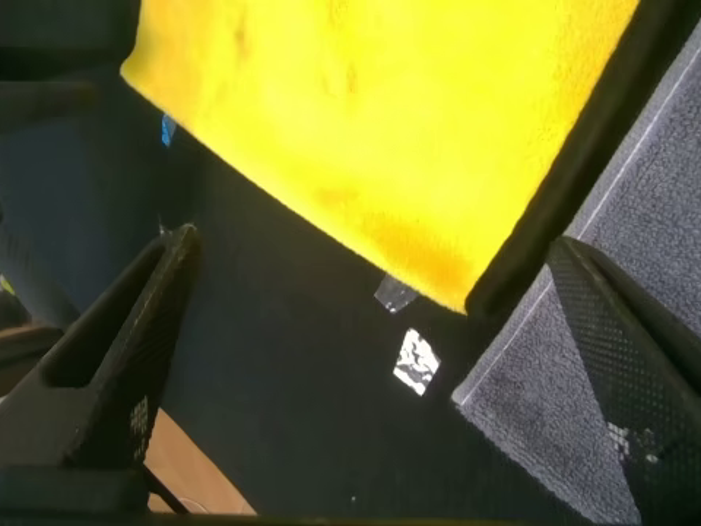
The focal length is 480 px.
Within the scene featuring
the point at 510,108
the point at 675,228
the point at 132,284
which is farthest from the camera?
the point at 510,108

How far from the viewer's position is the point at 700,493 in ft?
0.24

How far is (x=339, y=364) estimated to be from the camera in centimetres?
25.2

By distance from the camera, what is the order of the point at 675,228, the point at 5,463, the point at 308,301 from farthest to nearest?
the point at 308,301 → the point at 675,228 → the point at 5,463

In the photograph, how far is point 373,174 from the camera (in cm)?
20.8

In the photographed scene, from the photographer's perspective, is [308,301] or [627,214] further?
[308,301]

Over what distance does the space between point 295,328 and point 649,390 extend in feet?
0.67

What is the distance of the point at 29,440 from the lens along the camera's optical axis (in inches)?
2.62

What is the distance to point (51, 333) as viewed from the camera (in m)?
2.23

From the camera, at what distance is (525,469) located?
194 millimetres

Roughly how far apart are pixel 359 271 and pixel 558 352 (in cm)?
9.8

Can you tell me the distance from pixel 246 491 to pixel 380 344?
0.587 ft

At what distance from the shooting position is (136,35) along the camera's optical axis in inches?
12.68

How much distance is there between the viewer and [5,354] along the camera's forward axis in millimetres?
2006

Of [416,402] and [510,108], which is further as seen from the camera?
[416,402]

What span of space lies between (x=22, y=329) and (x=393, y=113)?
2.51 m

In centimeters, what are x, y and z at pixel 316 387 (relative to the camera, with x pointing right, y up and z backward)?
(-2.0, -7.1, -26.7)

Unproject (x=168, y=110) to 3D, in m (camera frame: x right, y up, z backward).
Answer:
(-0.114, 0.096, -0.293)

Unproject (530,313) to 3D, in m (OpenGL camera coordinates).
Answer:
(0.066, -0.019, -0.177)

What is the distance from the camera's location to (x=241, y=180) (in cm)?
28.1

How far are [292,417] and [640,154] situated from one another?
0.22 metres

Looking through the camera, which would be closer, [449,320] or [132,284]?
[132,284]

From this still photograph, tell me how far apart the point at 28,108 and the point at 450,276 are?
0.23 metres
